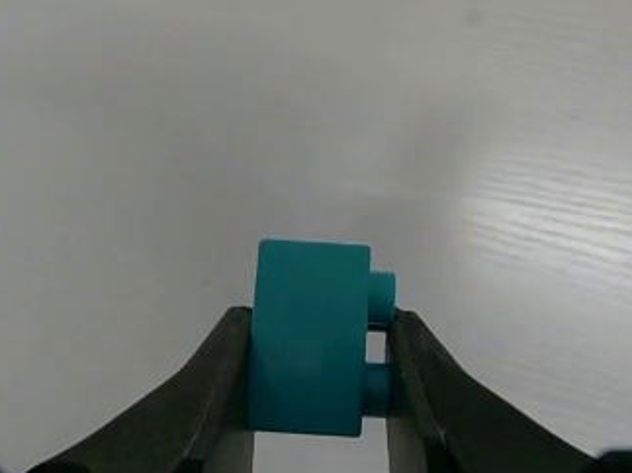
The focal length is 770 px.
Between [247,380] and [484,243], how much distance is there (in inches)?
8.10

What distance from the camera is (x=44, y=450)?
0.34 metres

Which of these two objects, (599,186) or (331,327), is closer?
(331,327)

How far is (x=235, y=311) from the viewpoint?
0.14 m

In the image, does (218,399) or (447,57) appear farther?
(447,57)

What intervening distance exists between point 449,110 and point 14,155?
0.19m

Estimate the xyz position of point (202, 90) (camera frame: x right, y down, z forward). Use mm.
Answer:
(-47, -61, 322)

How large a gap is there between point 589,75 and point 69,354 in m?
0.25

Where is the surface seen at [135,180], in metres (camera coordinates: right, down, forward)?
(-0.076, -0.024, 0.329)

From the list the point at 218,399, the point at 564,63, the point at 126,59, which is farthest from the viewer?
the point at 126,59

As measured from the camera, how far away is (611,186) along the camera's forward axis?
0.991 feet

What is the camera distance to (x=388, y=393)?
4.93 inches

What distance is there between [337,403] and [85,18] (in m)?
0.26

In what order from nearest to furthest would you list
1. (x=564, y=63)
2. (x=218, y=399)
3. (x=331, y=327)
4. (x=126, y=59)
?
(x=218, y=399)
(x=331, y=327)
(x=564, y=63)
(x=126, y=59)

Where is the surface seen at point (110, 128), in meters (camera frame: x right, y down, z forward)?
(-0.087, -0.046, 0.329)

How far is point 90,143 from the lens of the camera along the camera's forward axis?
33.1cm

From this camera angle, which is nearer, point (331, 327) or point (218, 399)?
point (218, 399)

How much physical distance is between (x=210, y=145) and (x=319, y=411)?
214 millimetres

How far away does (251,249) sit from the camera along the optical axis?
12.77 inches

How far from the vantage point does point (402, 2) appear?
308 mm

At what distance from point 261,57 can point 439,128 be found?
79 millimetres

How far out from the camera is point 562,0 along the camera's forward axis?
0.30 m

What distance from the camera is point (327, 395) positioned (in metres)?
0.13
